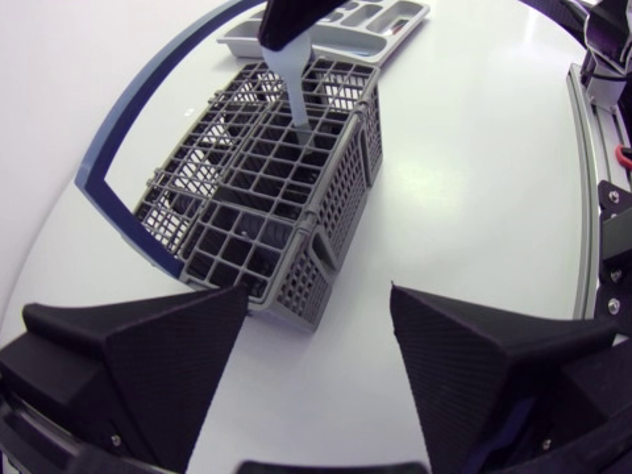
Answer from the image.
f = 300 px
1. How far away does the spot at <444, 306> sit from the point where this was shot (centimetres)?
7.2 cm
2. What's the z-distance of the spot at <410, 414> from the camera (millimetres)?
209 mm
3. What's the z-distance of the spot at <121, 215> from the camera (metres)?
0.125 m
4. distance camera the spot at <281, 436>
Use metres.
0.222 m
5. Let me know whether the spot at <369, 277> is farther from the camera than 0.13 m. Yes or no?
yes
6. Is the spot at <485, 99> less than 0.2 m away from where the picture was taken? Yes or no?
no
